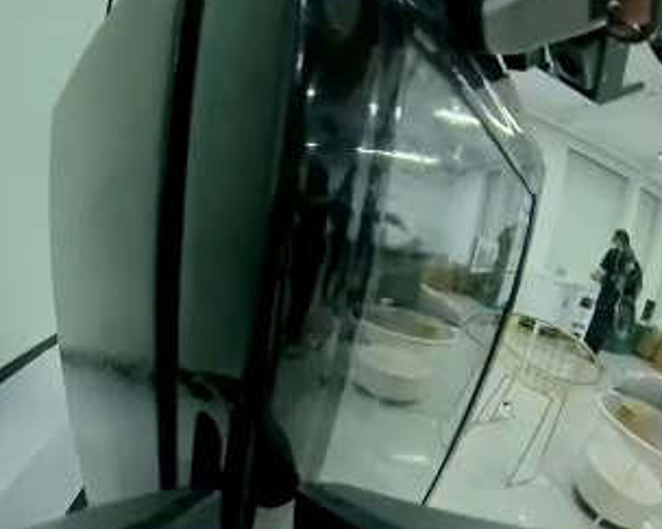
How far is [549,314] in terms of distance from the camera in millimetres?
3808

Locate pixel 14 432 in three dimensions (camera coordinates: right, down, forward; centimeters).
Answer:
(-75.5, 39.1, 49.5)

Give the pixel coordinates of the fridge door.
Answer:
[399,216]

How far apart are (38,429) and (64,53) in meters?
1.086

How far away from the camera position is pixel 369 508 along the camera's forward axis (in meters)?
0.084

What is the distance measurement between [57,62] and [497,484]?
2.478 metres

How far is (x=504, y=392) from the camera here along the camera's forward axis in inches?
91.34

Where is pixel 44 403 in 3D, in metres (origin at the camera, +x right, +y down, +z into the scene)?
(-0.776, 0.368, 0.631)

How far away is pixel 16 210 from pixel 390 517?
1009 mm

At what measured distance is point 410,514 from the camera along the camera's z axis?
0.255 ft

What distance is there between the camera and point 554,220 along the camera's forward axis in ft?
13.367

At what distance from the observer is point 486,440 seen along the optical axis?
1.780m

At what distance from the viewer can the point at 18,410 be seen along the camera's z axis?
0.562 meters

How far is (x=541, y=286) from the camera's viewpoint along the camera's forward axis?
3.865m
